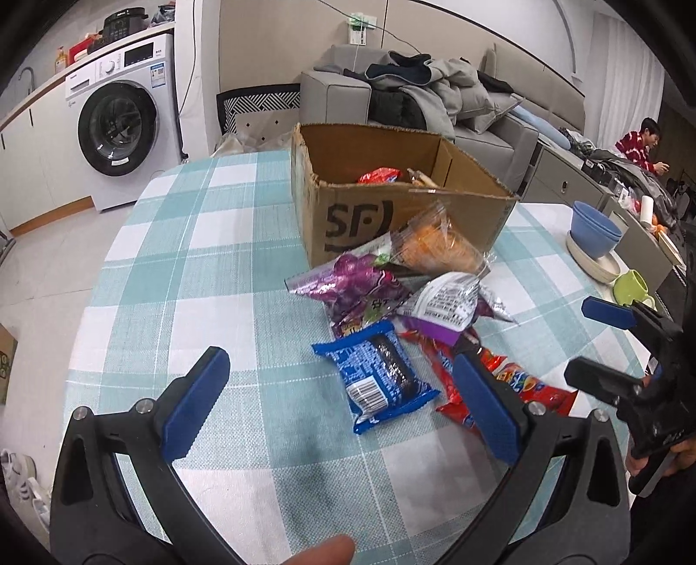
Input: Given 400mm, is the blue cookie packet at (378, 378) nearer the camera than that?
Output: yep
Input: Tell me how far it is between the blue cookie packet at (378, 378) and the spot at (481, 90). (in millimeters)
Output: 1555mm
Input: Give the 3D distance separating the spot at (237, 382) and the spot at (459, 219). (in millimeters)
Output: 232mm
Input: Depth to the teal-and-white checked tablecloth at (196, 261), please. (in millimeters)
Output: 262mm
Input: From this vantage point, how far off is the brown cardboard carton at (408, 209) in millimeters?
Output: 206mm
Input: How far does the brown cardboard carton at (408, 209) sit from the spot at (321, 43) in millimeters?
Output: 1712mm
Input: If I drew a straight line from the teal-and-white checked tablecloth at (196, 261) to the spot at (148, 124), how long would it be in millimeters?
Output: 1096mm
